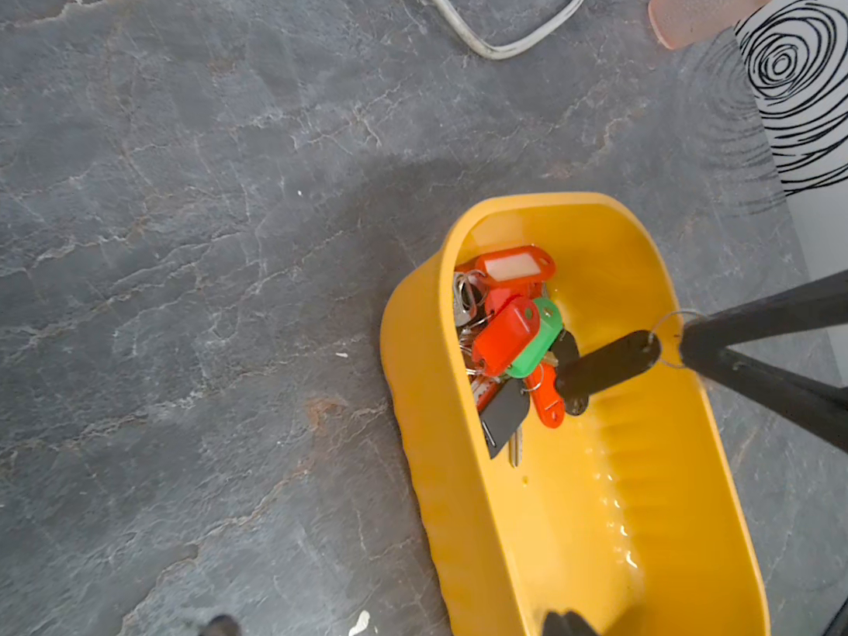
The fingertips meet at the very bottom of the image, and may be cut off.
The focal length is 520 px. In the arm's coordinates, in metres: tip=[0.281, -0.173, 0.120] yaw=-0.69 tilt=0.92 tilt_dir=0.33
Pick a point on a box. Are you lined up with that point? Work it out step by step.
Box: pixel (644, 516)
Spot straight below the gripper: (213, 569)
Error right in the picture ≈ 0.233 m
Error up in the picture ≈ 0.013 m
Picture right, in the arm's axes = (cos(yaw), sin(yaw)) = (cos(-0.69), sin(-0.69)) = (0.771, -0.637)
Picture up, in the arm's axes = (-sin(yaw), cos(yaw)) = (0.637, 0.771)
Move = error right · picture right + error up · picture up = 0.233 · (0.771, -0.637) + 0.013 · (0.637, 0.771) = (0.188, -0.138) m
Goal = tip + move = (0.281, -0.173) + (0.188, -0.138) = (0.469, -0.311) m
Distance to move = √(0.188² + (-0.138)²) = 0.233 m
Lined up (within 0.02 m)? 0.233 ≥ 0.02, so no
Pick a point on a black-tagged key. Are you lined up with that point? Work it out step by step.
Black-tagged key: pixel (609, 368)
Spot straight below the gripper: (213, 569)
Error right in the picture ≈ 0.179 m
Error up in the picture ≈ 0.082 m
Picture right, in the arm's axes = (cos(yaw), sin(yaw)) = (cos(-0.69), sin(-0.69)) = (0.771, -0.637)
Picture up, in the arm's axes = (-sin(yaw), cos(yaw)) = (0.637, 0.771)
Move = error right · picture right + error up · picture up = 0.179 · (0.771, -0.637) + 0.082 · (0.637, 0.771) = (0.190, -0.051) m
Goal = tip + move = (0.281, -0.173) + (0.190, -0.051) = (0.471, -0.224) m
Distance to move = √(0.190² + (-0.051)²) = 0.197 m
Lined up (within 0.02 m)? 0.197 ≥ 0.02, so no
